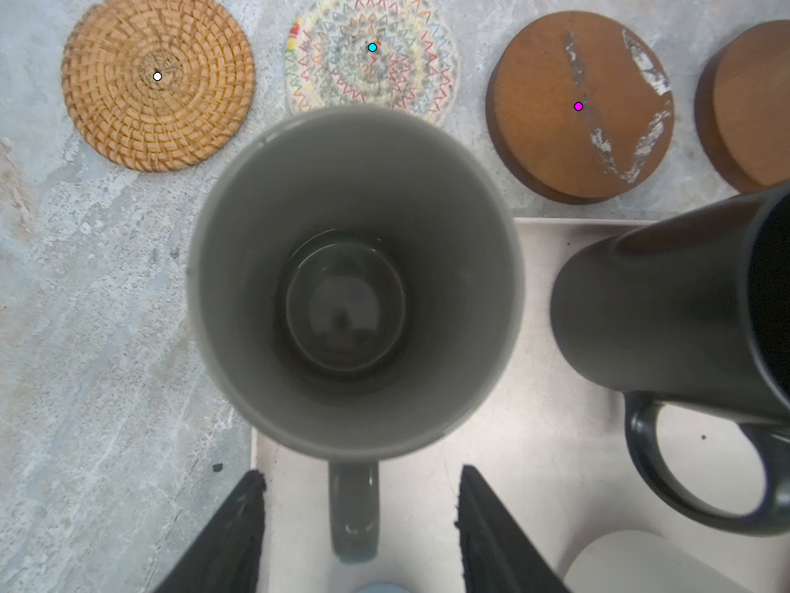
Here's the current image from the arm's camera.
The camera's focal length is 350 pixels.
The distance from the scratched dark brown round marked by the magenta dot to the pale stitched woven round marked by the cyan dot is thirteen centimetres.
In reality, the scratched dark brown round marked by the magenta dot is eleven centimetres wide.
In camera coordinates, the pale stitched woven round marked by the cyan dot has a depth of twenty-one centimetres.
